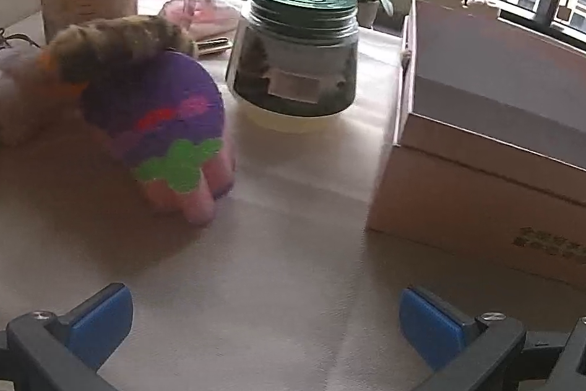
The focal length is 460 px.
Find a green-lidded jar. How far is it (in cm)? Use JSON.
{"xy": [297, 52], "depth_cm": 25.1}
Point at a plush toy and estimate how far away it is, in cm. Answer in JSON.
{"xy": [159, 121], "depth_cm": 22.1}
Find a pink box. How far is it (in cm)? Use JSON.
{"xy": [536, 170], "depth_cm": 17.5}
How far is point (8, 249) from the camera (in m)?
0.19
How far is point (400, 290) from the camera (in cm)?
19.6
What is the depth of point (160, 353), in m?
0.17
